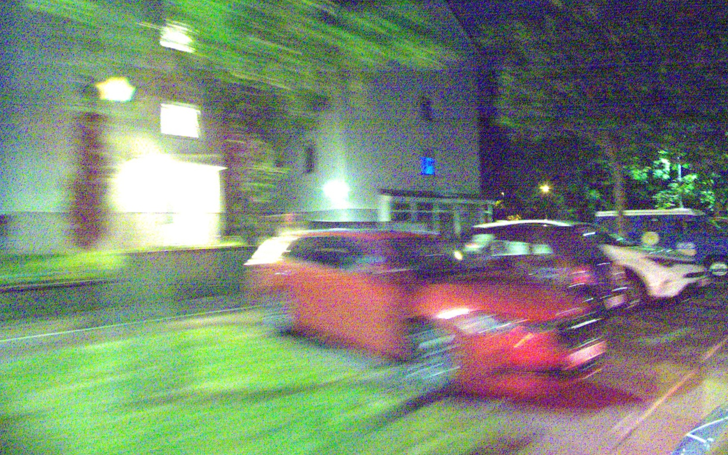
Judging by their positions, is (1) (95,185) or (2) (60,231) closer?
(1) (95,185)

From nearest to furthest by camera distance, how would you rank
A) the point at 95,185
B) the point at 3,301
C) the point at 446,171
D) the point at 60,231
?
the point at 3,301, the point at 95,185, the point at 60,231, the point at 446,171

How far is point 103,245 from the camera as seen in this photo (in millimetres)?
12343

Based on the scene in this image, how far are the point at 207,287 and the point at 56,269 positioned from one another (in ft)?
9.44

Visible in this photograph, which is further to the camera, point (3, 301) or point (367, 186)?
point (367, 186)

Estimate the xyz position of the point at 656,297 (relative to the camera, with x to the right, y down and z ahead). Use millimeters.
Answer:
(4825, 1108, 7420)

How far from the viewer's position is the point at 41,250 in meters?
11.3

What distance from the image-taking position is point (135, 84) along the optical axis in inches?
123

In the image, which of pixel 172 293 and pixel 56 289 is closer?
pixel 56 289

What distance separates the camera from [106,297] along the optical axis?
836 centimetres

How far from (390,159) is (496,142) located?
14.1 meters

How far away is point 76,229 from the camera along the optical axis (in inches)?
422

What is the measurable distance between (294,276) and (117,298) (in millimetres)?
4827

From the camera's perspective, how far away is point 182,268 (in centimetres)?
936

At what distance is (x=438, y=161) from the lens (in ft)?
75.9

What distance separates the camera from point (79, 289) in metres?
8.06

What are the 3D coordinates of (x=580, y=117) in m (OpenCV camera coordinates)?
(5.16, -2.54, 10.59)

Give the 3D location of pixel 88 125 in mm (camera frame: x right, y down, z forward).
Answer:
(-7029, -2513, 10879)

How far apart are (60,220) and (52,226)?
0.25 metres

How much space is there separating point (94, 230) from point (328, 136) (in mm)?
10631

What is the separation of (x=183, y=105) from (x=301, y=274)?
2.69 metres

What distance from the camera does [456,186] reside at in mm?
24016

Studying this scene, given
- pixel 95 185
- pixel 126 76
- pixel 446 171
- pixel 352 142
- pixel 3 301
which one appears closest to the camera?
pixel 126 76
